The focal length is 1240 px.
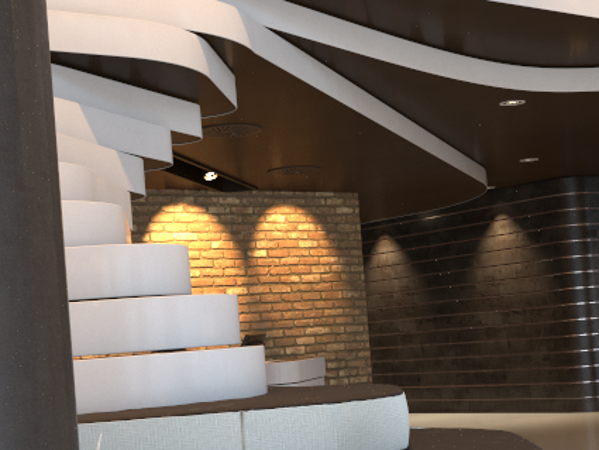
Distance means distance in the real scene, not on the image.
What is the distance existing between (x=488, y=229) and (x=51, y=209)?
543 inches

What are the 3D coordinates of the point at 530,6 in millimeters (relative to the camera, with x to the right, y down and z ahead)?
(1331, -1253, 7165)

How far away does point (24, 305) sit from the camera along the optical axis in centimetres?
138

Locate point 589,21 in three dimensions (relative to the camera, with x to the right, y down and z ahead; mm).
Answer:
(1784, -1245, 7617)

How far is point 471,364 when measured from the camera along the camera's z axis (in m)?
15.2

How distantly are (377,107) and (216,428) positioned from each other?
5476 millimetres

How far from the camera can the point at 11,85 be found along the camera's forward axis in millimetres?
1405

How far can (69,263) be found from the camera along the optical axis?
404 cm

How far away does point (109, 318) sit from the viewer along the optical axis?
12.9 feet

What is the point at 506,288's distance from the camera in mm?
14742

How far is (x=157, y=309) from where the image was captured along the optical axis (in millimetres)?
3960

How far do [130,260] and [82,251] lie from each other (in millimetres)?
152

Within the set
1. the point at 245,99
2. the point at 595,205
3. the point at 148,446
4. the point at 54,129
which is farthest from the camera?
the point at 595,205

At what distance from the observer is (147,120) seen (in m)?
6.08

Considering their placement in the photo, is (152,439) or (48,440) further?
(152,439)

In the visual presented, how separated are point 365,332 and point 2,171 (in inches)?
446

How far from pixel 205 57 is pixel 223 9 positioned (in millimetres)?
257

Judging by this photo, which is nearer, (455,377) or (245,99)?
(245,99)

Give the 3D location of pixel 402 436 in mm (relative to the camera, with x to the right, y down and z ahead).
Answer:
(293, 605, 3512)

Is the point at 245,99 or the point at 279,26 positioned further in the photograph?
the point at 245,99

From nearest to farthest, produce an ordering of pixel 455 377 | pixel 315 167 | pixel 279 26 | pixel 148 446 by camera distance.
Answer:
1. pixel 148 446
2. pixel 279 26
3. pixel 315 167
4. pixel 455 377

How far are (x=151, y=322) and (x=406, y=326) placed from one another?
490 inches

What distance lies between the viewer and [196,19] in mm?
5841
